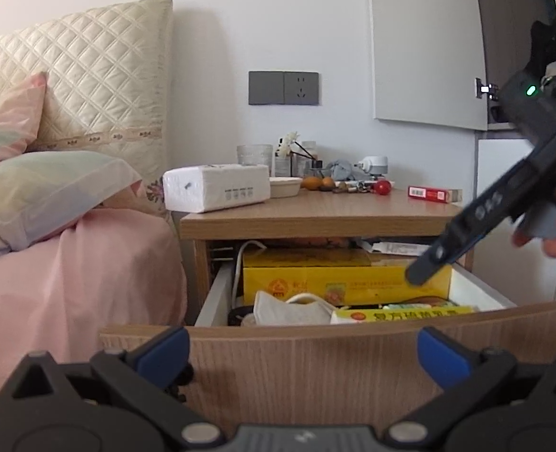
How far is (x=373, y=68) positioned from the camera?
824mm

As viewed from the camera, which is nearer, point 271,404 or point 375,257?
point 271,404

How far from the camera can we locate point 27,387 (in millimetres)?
67

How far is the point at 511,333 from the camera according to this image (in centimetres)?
19.7

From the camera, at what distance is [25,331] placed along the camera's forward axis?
21.0 cm

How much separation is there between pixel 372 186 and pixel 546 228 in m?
0.487

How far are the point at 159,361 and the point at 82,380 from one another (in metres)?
0.033

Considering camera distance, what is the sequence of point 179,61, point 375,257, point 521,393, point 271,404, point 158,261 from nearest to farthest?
1. point 521,393
2. point 271,404
3. point 375,257
4. point 158,261
5. point 179,61

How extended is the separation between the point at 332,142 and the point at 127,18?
1.963ft

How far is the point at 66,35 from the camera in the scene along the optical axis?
630mm

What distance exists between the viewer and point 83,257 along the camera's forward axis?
0.360 metres

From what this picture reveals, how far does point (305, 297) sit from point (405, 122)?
0.673 metres

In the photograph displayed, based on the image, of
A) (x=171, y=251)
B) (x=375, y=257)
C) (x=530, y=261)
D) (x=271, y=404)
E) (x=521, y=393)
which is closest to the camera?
(x=521, y=393)

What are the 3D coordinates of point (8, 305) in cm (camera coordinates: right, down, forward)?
(-22.0, 5.8, 21.7)

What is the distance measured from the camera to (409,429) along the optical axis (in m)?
0.055

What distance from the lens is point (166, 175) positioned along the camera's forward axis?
0.490m

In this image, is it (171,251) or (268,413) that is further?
(171,251)

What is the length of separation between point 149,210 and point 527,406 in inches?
29.63

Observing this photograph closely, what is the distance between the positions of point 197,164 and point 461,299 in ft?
2.191

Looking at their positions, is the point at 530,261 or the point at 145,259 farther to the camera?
the point at 530,261

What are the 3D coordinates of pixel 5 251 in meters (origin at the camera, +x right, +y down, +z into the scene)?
(-0.332, 0.024, 0.332)

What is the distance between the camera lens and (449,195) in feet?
1.771

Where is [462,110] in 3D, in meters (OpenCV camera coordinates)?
(0.510, -0.335, 0.856)
